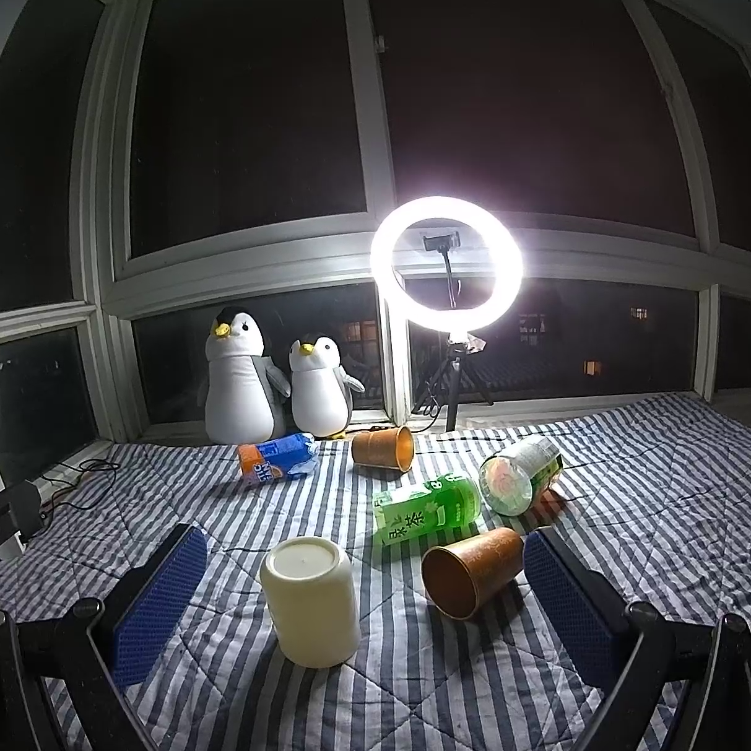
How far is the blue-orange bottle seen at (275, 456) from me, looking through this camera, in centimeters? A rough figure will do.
59 cm.
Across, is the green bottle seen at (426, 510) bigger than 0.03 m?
Yes.
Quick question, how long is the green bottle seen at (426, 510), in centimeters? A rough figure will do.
13 cm.
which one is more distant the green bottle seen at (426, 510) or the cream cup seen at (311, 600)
The green bottle.
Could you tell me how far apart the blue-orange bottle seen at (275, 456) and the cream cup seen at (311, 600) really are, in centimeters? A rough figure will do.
36 cm.
